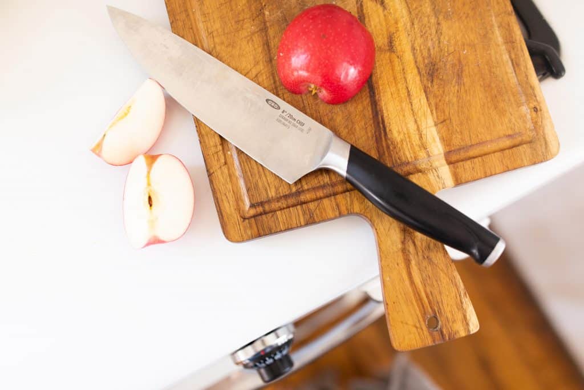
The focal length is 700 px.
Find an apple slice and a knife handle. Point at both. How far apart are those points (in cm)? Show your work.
Apple slice: pixel (157, 200), depth ~ 50.8 cm
Knife handle: pixel (418, 207), depth ~ 49.8 cm
Gap in the image plane ~ 18.8 cm
Depth gap = 50.8 - 49.8 = 1.0 cm
Total distance = sqrt(gap in the image plane**2 + depth gap**2) = sqrt(18.8**2 + 1.0**2) = 18.8 cm
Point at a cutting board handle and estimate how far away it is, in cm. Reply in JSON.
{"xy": [419, 287], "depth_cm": 50.9}
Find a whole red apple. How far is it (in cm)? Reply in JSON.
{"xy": [325, 54], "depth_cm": 49.5}
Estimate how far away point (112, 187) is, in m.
0.533
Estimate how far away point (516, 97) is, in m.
0.544
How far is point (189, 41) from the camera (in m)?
0.540
